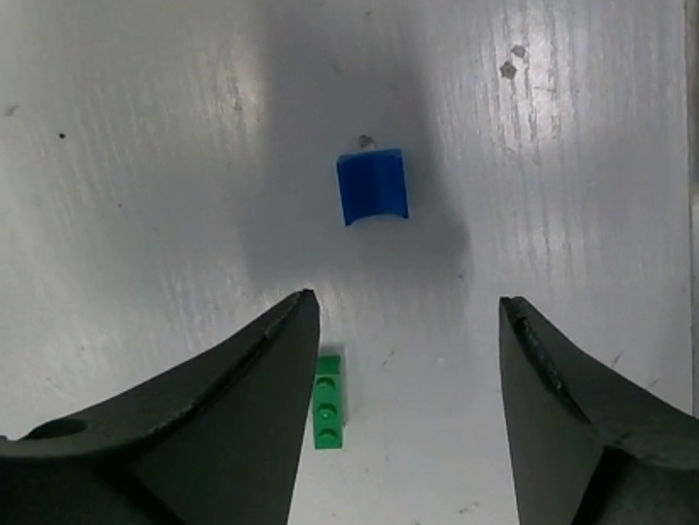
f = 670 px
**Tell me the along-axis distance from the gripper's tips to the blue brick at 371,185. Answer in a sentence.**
Measured along the approach axis, the fingertips are short of the blue brick at 371,185 by 1.2 in.

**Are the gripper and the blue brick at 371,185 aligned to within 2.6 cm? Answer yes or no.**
Yes

